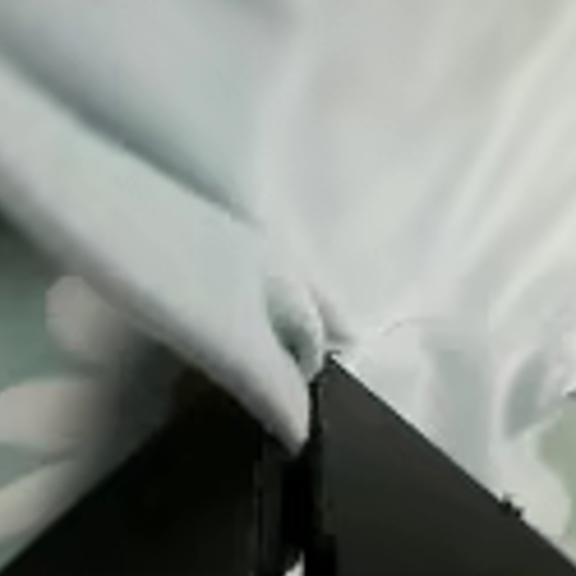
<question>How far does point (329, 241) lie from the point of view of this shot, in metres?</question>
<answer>About 0.226 m from the camera.</answer>
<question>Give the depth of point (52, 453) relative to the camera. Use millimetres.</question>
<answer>It's 199 mm away.</answer>
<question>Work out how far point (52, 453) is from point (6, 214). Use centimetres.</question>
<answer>Roughly 5.2 cm.</answer>
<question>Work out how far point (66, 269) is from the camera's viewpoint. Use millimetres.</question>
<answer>Looks like 181 mm.</answer>
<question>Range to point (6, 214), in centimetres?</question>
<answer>About 16.8 cm.</answer>
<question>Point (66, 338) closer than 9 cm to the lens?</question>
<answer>no</answer>
